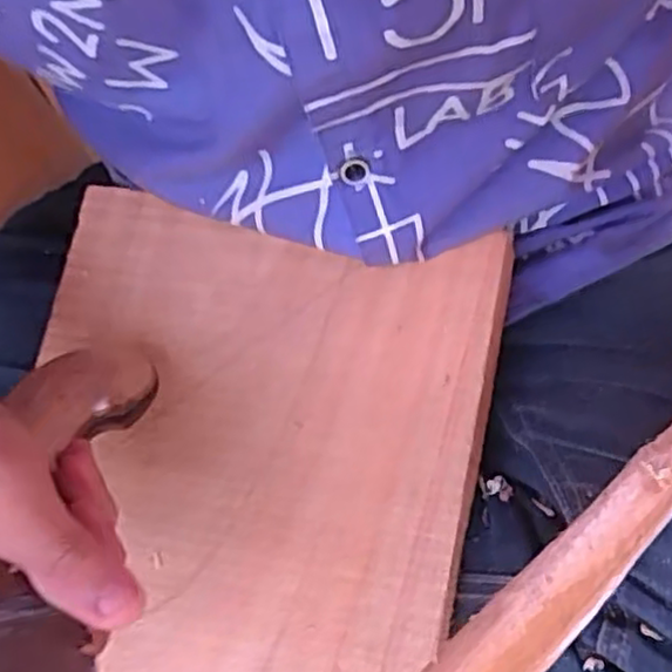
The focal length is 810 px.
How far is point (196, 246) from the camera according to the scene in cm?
39.3

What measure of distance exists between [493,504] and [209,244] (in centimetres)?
17.6

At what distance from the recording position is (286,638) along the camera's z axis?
32.0 centimetres

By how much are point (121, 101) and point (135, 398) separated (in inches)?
4.56

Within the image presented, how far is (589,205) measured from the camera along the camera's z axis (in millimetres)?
384

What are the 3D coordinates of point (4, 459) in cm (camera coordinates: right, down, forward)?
(-9.5, 3.8, 25.3)

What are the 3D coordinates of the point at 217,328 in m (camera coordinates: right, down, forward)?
(-0.050, -0.001, 0.374)

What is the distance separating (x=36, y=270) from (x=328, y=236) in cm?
18.2

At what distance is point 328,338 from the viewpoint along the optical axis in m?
0.358

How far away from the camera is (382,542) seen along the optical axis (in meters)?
0.322

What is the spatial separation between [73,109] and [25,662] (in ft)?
0.903

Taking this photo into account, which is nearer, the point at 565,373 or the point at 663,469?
the point at 663,469

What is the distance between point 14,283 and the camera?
1.451 feet

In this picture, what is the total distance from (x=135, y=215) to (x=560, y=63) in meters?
0.208

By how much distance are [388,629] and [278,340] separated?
13.3 centimetres

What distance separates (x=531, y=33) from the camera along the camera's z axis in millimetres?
276

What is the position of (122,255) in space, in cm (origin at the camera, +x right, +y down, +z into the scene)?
(-9.5, -3.5, 40.0)

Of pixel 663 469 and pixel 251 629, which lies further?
pixel 251 629

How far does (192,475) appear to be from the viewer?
35.5 centimetres

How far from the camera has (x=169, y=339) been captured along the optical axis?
0.378m
